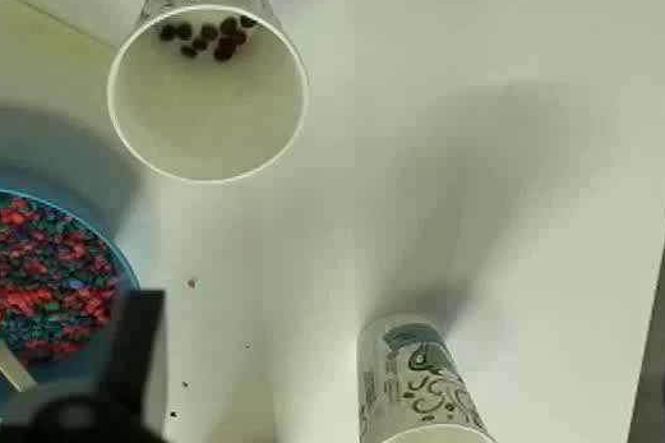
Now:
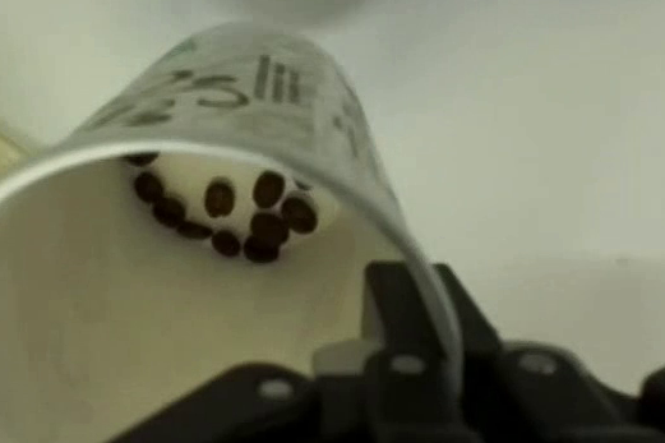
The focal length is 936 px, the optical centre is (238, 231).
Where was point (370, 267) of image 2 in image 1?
moved
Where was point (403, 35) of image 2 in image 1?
out of view
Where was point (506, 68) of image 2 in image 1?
out of view
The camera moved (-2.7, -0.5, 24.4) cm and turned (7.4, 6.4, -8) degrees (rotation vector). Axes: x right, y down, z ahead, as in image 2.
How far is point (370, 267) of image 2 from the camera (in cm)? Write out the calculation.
Match in image 1: it moved, so can't triangulate
Depth ≈ 16.5 cm
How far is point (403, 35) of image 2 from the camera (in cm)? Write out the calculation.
Match in image 1: out of view, so can't triangulate
Depth ≈ 26.2 cm
